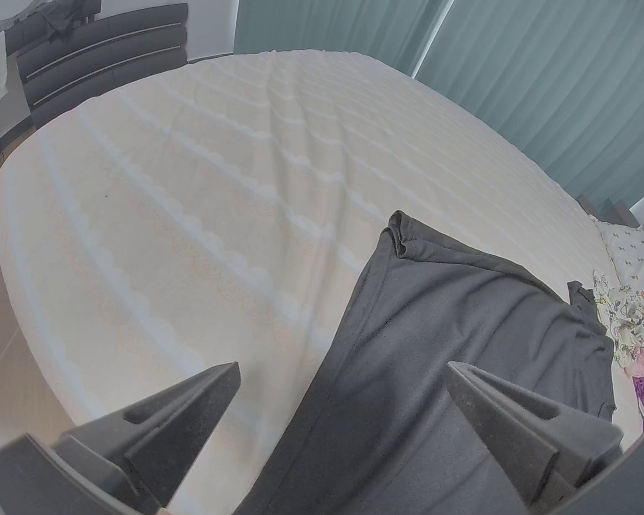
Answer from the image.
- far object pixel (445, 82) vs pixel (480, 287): Pixel (445, 82)
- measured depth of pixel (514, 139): 1022 millimeters
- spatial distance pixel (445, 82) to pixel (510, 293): 1468 millimeters
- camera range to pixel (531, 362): 187 millimeters
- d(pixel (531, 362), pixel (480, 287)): 117 millimeters
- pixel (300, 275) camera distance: 188 millimeters
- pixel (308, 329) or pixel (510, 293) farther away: Pixel (510, 293)
